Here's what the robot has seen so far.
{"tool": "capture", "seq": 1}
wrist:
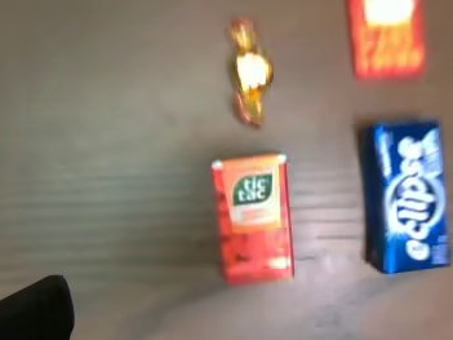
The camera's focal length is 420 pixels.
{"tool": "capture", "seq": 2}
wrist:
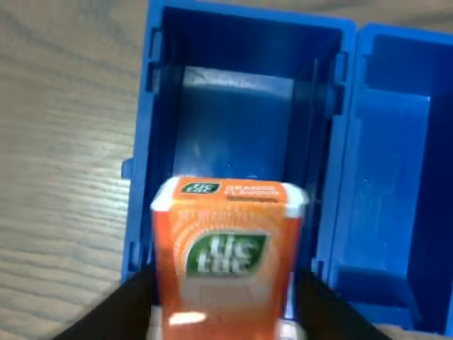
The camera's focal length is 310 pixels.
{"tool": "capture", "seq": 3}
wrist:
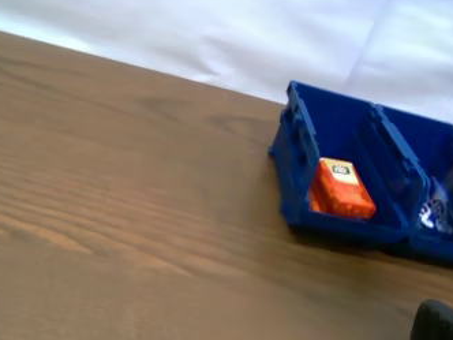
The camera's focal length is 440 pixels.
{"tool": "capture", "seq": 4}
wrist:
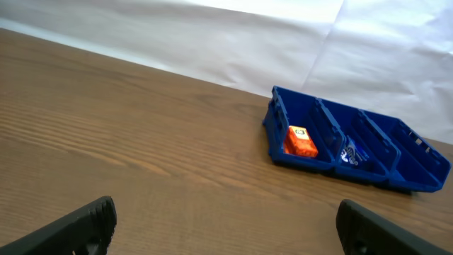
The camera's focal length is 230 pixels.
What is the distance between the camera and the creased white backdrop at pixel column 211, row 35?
54.8 centimetres

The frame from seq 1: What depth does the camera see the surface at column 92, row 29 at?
22.2 centimetres

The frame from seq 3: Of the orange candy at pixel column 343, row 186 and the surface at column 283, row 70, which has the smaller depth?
the orange candy at pixel column 343, row 186

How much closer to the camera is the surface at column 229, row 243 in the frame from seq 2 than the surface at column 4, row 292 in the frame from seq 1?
14.3 centimetres

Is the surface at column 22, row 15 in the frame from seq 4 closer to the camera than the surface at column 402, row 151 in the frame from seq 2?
no

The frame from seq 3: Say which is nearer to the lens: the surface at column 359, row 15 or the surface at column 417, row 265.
the surface at column 417, row 265

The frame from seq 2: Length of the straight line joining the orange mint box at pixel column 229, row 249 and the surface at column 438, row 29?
24.7 centimetres

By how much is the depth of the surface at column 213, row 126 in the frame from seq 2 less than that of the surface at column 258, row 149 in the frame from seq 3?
29.2 centimetres

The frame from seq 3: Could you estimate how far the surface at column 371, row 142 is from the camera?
47.0 centimetres

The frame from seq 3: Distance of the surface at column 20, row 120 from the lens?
41.6 centimetres

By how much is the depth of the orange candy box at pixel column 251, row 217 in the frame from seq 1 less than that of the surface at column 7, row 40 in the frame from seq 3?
33.8 centimetres

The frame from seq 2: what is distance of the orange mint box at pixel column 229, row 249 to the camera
7.9 centimetres

